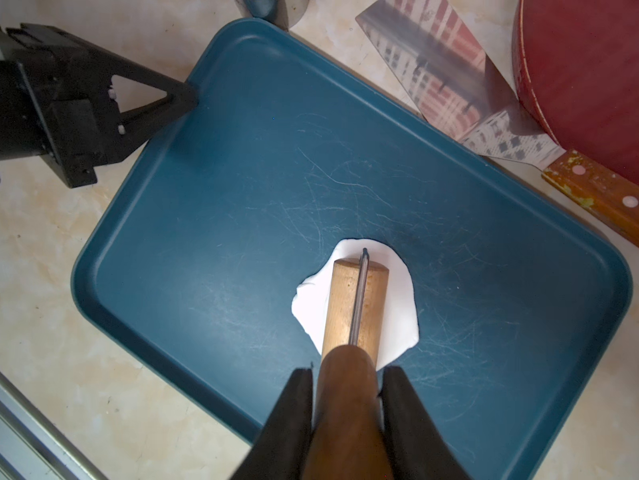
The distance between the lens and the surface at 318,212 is 22.1 centimetres.
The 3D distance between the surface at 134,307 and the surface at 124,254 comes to 4.3 centimetres.
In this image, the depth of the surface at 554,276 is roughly 19.5 centimetres.
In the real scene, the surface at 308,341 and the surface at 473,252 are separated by 14.8 centimetres, point to point.
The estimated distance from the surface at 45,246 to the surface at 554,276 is 42.8 centimetres.
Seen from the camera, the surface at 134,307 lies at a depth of 24.0 centimetres.
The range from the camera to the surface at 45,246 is 25.8 centimetres.
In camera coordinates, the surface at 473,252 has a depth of 20.4 centimetres.
